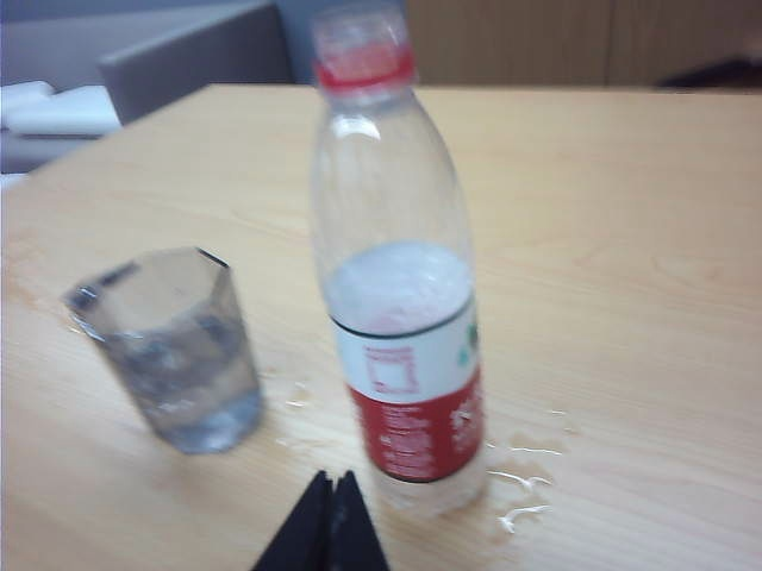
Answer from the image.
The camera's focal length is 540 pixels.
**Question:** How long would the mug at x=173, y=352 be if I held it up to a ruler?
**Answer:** roughly 12.7cm

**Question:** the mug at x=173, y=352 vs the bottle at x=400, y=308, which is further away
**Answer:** the mug

